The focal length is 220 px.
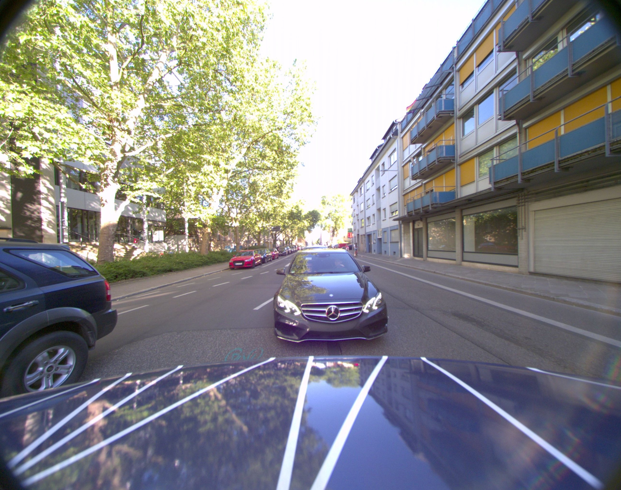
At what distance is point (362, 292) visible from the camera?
11.9 ft

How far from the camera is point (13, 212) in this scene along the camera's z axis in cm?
1219

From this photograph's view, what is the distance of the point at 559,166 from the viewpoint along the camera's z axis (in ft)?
21.1

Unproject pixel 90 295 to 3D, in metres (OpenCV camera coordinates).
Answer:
(-2.82, 0.61, 2.77)

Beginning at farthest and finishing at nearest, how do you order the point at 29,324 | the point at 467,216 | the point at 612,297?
the point at 467,216, the point at 612,297, the point at 29,324

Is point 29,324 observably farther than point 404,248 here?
No

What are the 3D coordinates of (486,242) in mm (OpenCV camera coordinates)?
(13415, -379, 16743)

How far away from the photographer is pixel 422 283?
912 centimetres

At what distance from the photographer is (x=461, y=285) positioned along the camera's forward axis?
8795 mm

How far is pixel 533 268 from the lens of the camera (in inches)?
342

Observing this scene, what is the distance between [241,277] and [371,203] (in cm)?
2551

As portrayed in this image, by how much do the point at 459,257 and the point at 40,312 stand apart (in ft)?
51.8

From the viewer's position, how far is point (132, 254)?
18.6 meters

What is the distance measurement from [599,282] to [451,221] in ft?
29.5

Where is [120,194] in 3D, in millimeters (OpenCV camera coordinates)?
(-9326, -2581, 10646)

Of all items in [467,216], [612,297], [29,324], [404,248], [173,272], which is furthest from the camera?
[404,248]

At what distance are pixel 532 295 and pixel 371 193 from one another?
27.6m

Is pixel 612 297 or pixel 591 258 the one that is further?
pixel 591 258

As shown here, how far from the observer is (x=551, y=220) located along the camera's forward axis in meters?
8.01

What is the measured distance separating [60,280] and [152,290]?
7.74 m

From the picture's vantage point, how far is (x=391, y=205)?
2425 cm

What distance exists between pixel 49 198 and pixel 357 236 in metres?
39.8

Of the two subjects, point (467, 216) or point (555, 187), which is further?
point (467, 216)
